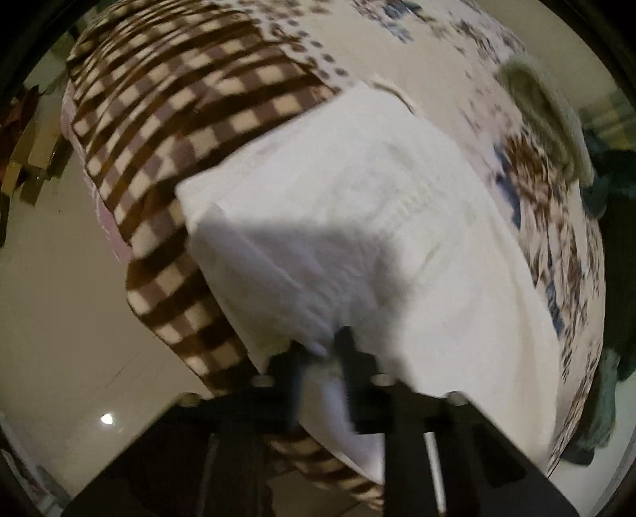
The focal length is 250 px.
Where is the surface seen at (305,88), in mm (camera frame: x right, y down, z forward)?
(-10, -131, 142)

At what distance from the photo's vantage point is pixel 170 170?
0.398 ft

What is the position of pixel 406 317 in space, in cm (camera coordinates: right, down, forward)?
(5.2, 2.9, 13.6)

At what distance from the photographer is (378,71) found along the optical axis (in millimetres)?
166

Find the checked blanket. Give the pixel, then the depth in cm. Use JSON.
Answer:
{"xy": [167, 119], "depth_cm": 12.1}

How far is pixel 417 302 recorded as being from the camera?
0.14 meters

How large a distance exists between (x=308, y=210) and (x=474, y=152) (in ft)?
0.63

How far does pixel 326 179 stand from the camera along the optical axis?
5.01 inches

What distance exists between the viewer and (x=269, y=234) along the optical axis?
11.8 cm

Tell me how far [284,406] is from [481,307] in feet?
0.54

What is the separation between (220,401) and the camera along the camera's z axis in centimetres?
6.6

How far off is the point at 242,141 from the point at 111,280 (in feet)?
2.10

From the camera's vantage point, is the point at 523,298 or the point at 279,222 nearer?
the point at 279,222

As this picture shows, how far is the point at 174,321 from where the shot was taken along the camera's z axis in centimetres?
12.3

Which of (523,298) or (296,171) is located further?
(523,298)

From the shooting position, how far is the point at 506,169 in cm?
20.6

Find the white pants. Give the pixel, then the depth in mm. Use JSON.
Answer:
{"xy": [358, 223], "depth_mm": 132}

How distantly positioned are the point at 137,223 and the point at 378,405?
0.16 m

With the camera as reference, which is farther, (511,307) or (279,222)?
(511,307)
